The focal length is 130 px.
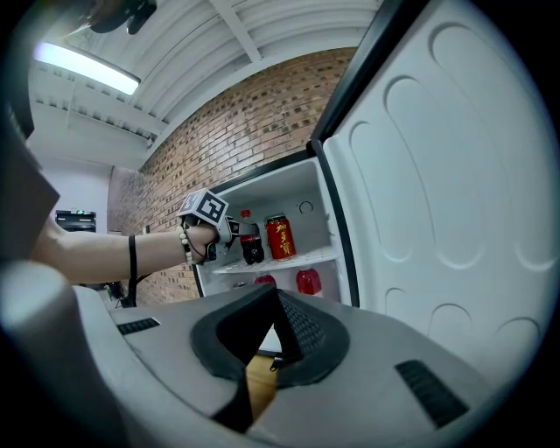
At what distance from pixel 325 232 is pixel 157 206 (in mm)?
1576

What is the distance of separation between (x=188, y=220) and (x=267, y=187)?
0.658 ft

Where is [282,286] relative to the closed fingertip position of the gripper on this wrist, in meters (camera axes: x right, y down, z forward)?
(0.013, 0.189, 0.353)

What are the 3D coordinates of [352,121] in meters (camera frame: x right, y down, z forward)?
(0.080, -0.112, 0.117)

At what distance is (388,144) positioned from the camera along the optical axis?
0.088 m

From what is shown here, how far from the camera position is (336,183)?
6.02 inches

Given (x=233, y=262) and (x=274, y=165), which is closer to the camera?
(x=274, y=165)

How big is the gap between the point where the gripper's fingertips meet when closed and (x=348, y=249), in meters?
0.113

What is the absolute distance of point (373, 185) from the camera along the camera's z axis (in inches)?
4.63

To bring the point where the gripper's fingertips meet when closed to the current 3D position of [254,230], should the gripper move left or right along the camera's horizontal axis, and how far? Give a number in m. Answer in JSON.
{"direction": "left", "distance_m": 0.067}

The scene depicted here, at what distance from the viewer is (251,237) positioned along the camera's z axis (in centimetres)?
36.4

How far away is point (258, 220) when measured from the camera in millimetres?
494

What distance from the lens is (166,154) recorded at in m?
1.054

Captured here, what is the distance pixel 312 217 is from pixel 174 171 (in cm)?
130.1

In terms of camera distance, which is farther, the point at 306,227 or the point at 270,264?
the point at 306,227

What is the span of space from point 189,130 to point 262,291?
4.885 ft

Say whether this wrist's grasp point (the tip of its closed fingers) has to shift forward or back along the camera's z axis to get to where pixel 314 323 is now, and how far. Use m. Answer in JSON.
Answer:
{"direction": "back", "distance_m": 0.047}

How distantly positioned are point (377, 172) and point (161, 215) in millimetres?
1584

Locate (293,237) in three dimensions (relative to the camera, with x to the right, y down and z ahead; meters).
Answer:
(0.045, 0.057, 0.451)

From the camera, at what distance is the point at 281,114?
0.686 meters

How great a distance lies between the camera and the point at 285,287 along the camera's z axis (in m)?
0.455

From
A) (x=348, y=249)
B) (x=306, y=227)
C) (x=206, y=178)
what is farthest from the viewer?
(x=206, y=178)

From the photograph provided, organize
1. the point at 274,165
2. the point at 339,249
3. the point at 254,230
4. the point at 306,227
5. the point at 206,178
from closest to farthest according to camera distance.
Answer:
the point at 339,249 → the point at 274,165 → the point at 254,230 → the point at 306,227 → the point at 206,178

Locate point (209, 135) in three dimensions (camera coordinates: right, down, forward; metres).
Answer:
(-0.556, -0.675, 0.857)

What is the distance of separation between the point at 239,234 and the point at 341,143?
0.289 meters

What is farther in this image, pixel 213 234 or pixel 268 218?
pixel 268 218

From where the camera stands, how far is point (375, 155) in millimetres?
105
